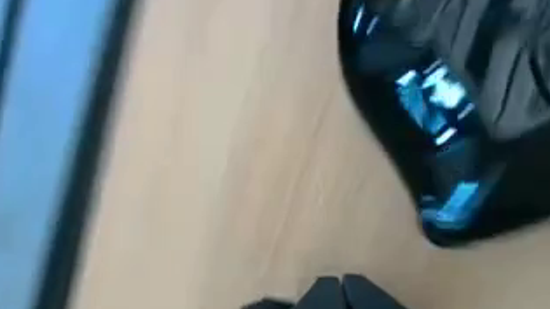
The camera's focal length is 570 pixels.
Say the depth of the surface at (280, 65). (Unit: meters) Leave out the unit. 0.199
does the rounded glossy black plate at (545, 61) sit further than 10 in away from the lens nope
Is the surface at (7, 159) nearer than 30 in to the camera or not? nope
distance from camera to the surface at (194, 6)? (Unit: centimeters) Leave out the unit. 22.0
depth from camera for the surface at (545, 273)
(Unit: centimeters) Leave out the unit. 15.3
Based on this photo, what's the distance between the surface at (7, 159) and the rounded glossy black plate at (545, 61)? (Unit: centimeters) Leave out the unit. 112.9
